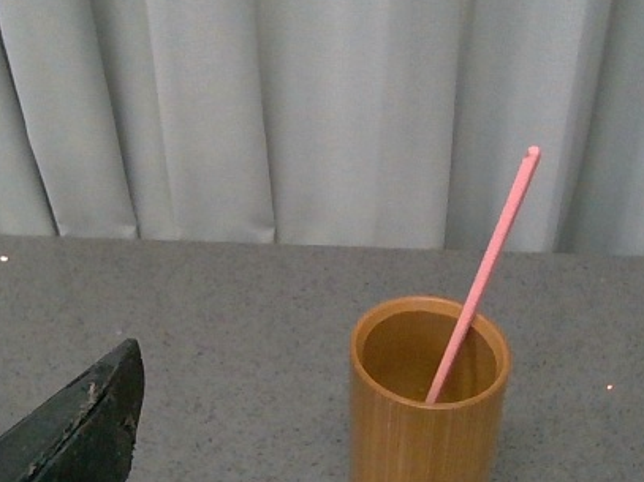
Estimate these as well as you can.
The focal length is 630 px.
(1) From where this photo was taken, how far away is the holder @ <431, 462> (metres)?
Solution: It's about 0.314 m away.
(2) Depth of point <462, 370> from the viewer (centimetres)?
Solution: Its depth is about 35.4 cm.
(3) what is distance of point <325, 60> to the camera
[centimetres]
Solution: 54.4 cm.
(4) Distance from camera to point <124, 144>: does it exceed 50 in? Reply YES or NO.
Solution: NO
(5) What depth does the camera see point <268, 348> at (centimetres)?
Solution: Somewhere near 51.1 cm.
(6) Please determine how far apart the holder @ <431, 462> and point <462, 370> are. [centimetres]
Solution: It's about 6.0 cm.
